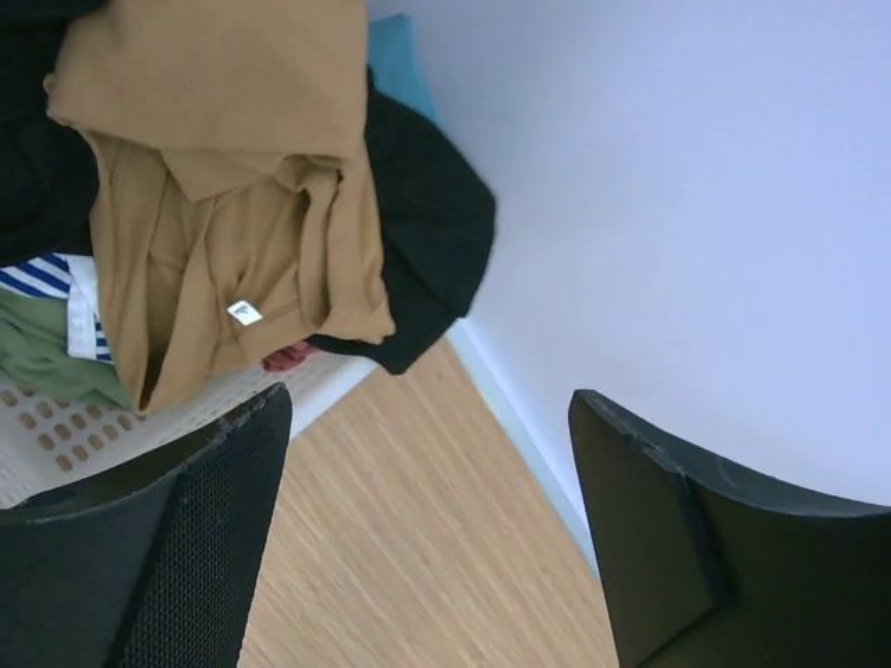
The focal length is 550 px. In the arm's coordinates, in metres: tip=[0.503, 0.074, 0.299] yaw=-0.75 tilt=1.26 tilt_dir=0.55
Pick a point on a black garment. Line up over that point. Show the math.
Black garment: pixel (435, 202)
Spot straight below the gripper: (162, 459)
Error right in the picture ≈ 0.119 m
Error up in the picture ≈ 0.171 m
Picture right, in the arm's axes = (cos(yaw), sin(yaw)) = (cos(-0.75), sin(-0.75)) = (0.732, -0.682)
Picture up, in the arm's axes = (-sin(yaw), cos(yaw)) = (0.682, 0.732)
Move = error right × picture right + error up × picture up = 0.119 × (0.732, -0.682) + 0.171 × (0.682, 0.732) = (0.204, 0.044) m
Target = tip + move = (0.503, 0.074) + (0.204, 0.044) = (0.707, 0.118) m
Distance to move = √(0.204² + 0.044²) = 0.209 m
Already lined up (within 0.02 m)? 0.209 ≥ 0.02, so no
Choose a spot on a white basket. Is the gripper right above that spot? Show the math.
White basket: pixel (57, 444)
Spot straight below the gripper: (162, 459)
Error right in the picture ≈ -0.059 m
Error up in the picture ≈ 0.006 m
Picture right, in the arm's axes = (cos(yaw), sin(yaw)) = (cos(-0.75), sin(-0.75)) = (0.732, -0.682)
Picture up, in the arm's axes = (-sin(yaw), cos(yaw)) = (0.682, 0.732)
Move = error right × picture right + error up × picture up = -0.059 × (0.732, -0.682) + 0.006 × (0.682, 0.732) = (-0.039, 0.045) m
Target = tip + move = (0.503, 0.074) + (-0.039, 0.045) = (0.464, 0.119) m
Distance to move = √((-0.039)² + 0.045²) = 0.060 m
Lined up (within 0.02 m)? 0.060 ≥ 0.02, so no
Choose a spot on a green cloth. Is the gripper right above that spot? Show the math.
Green cloth: pixel (35, 361)
Spot straight below the gripper: (162, 459)
Error right in the picture ≈ -0.078 m
Error up in the picture ≈ 0.047 m
Picture right, in the arm's axes = (cos(yaw), sin(yaw)) = (cos(-0.75), sin(-0.75)) = (0.732, -0.682)
Picture up, in the arm's axes = (-sin(yaw), cos(yaw)) = (0.682, 0.732)
Move = error right × picture right + error up × picture up = -0.078 × (0.732, -0.682) + 0.047 × (0.682, 0.732) = (-0.025, 0.088) m
Target = tip + move = (0.503, 0.074) + (-0.025, 0.088) = (0.478, 0.162) m
Distance to move = √((-0.025)² + 0.088²) = 0.091 m
Lined up (within 0.02 m)? 0.091 ≥ 0.02, so no
